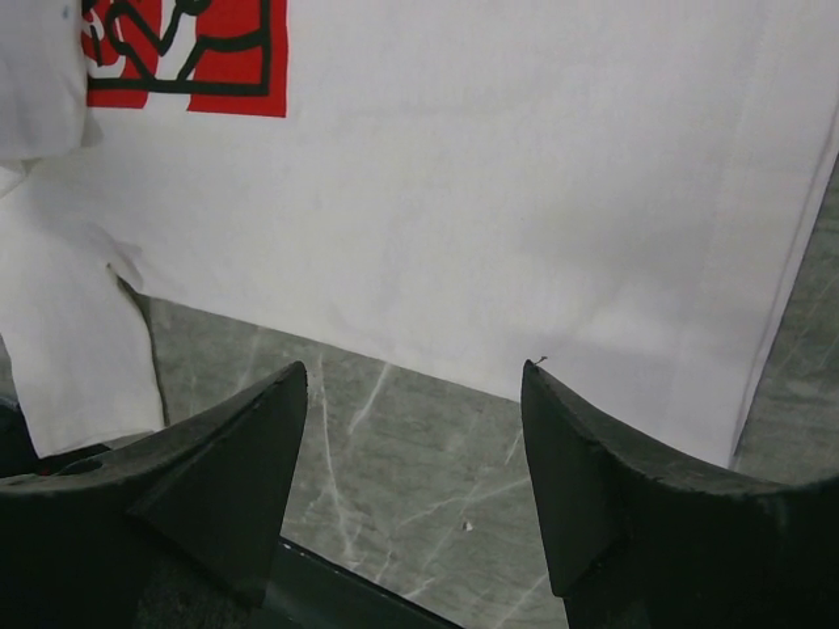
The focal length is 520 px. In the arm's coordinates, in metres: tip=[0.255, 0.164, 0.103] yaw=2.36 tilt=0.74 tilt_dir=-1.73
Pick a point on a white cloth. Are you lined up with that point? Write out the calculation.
White cloth: pixel (493, 184)
Where the gripper would land, going straight down: (518, 300)
Gap right in the picture ~ -0.013 m
Gap up in the picture ~ 0.050 m
Picture right, in the arm's axes = (cos(yaw), sin(yaw)) = (cos(2.36), sin(2.36)) = (-0.710, 0.704)
Picture up, in the arm's axes = (-sin(yaw), cos(yaw)) = (-0.704, -0.710)
Move = gap right * picture right + gap up * picture up = -0.013 * (-0.710, 0.704) + 0.050 * (-0.704, -0.710) = (-0.026, -0.045) m
Target = tip + move = (0.255, 0.164) + (-0.026, -0.045) = (0.229, 0.119) m
Length of the move = sqrt((-0.026)**2 + (-0.045)**2) = 0.052 m
Lined up (within 0.02 m)? 0.052 >= 0.02, so no
